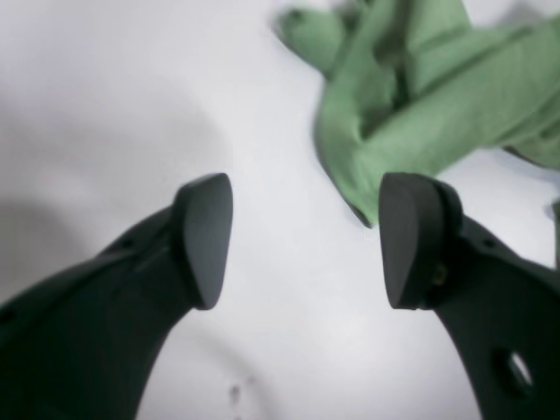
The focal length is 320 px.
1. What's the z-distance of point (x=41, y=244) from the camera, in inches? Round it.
8 inches.
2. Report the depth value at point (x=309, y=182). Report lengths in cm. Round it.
22 centimetres.
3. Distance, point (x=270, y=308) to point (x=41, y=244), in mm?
136 millimetres.
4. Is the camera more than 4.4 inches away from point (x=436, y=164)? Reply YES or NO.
YES.
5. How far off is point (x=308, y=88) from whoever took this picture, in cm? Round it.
23 centimetres.
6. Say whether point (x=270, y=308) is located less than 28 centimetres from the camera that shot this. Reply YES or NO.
YES.
